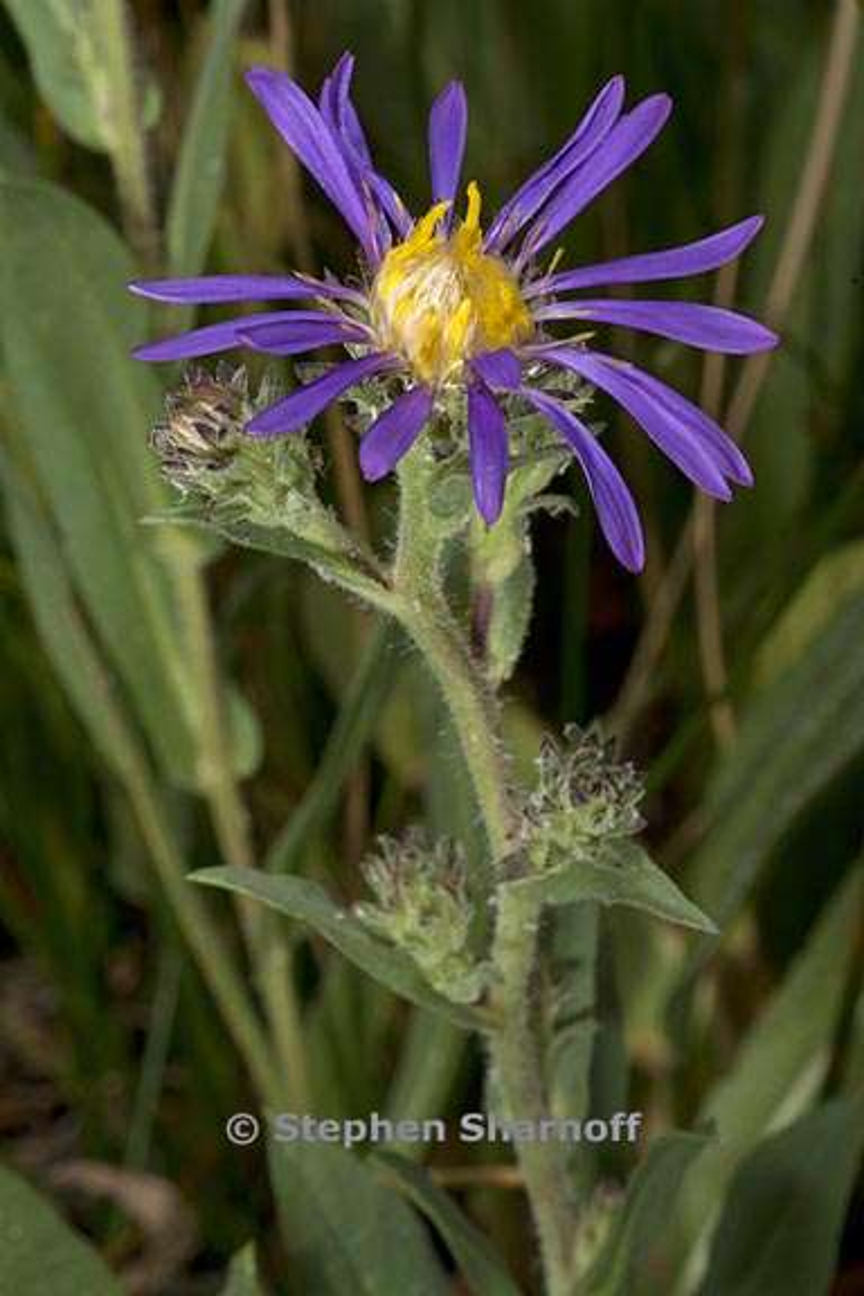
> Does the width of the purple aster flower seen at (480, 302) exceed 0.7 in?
yes
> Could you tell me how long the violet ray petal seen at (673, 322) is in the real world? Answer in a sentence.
It's about 0.6 in long.
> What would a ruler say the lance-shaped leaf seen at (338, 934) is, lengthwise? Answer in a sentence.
That's around 0.9 in.
